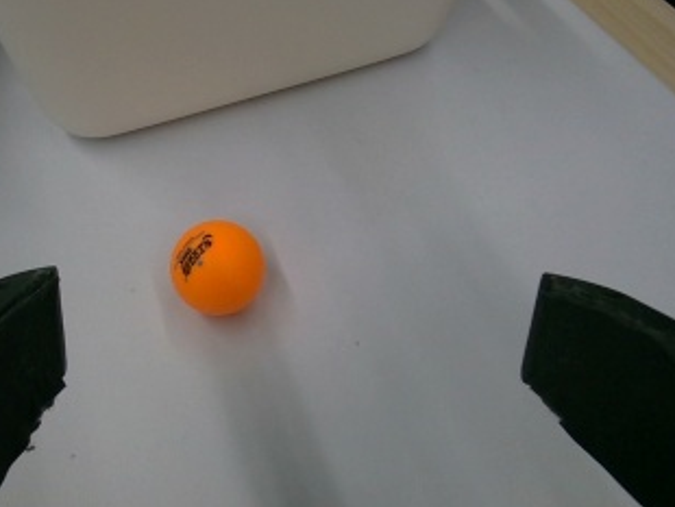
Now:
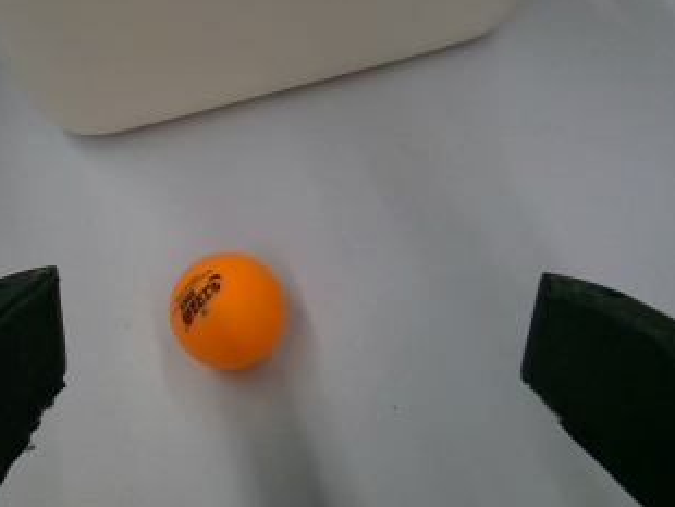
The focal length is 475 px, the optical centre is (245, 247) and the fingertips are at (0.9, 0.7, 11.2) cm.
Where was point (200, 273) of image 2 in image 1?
[196, 234]
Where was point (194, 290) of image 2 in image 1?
[191, 247]
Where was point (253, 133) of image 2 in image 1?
[232, 133]
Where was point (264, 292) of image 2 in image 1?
[247, 252]
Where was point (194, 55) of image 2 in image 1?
[182, 65]
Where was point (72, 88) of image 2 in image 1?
[80, 93]
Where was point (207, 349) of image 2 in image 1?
[201, 297]
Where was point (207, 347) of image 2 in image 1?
[201, 296]
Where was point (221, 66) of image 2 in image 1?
[204, 75]
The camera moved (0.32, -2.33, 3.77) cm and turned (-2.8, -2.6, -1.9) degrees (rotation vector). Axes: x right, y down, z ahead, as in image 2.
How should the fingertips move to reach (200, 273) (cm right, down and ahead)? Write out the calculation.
Same point in image 1: (196, 234)
Lens distortion: small
With the camera's turn undone = (196, 234) rotated by (2.8, 2.6, 1.9) degrees = (218, 210)
Parallax in y = 210 - 273 = -63 px
Pixels from centre = 210 - 247 = -37 px
Depth = (focal length · move down - pixels from centre · move ahead) / parallax = (475 · (-2.33) - (-37) · 3.77) / (-63) = (-1106.75 - (-139.49)) / (-63) = -967.26 / (-63) = 15.4 cm
Right of the camera = (x - centre x) · depth / focal length = (200 - 245) · 15.4 / 475 = -1.5 cm
Down from the camera = (y - centre y) · depth / focal length = (273 - 247) · 15.4 / 475 = 0.8 cm
Offset = (right, down, depth) - fingertips = (-1.5, 0.8, 15.4) - (0.9, 0.7, 11.2) = (-2.4, 0.1, 4.2) cm
Would closing now pinch that exact spot? no
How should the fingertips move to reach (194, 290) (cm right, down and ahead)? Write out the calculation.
Same point in image 1: (191, 247)
Lens distortion: small
With the camera's turn undone = (191, 247) rotated by (2.8, 2.6, 1.9) degrees = (213, 222)
Parallax in y = 222 - 290 = -68 px
Pixels from centre = 222 - 247 = -25 px
Depth = (focal length · move down - pixels from centre · move ahead) / parallax = (475 · (-2.33) - (-25) · 3.77) / (-68) = (-1106.75 - (-94.25)) / (-68) = -1012.5 / (-68) = 14.9 cm
Right of the camera = (x - centre x) · depth / focal length = (194 - 245) · 14.9 / 475 = -1.6 cm
Down from the camera = (y - centre y) · depth / focal length = (290 - 247) · 14.9 / 475 = 1.3 cm
Offset = (right, down, depth) - fingertips = (-1.6, 1.3, 14.9) - (0.9, 0.7, 11.2) = (-2.5, 0.6, 3.7) cm
Would closing now pinch that exact spot? no
